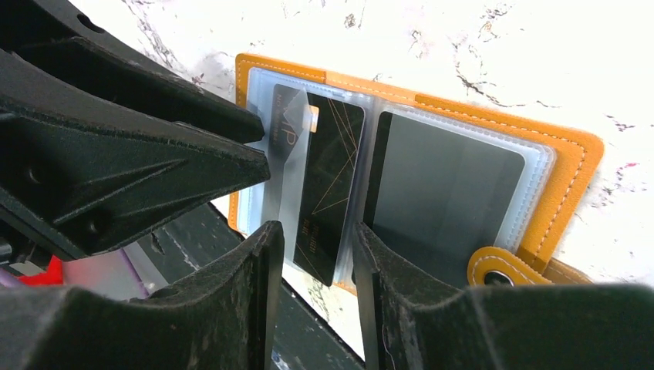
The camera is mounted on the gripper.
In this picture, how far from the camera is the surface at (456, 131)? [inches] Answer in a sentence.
The surface at (456, 131) appears at a camera distance of 4 inches.
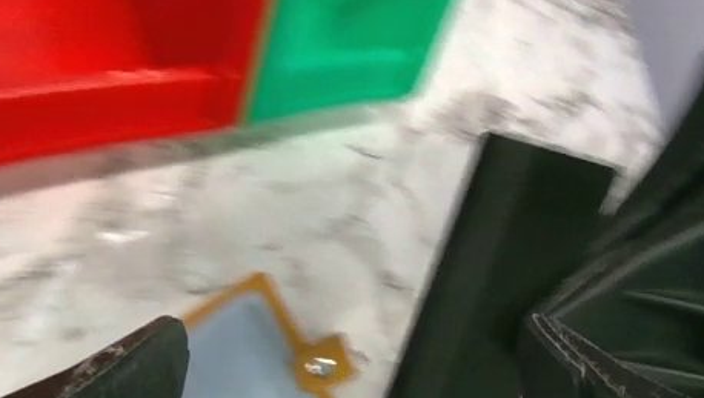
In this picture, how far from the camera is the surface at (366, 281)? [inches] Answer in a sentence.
The surface at (366, 281) appears at a camera distance of 13 inches.
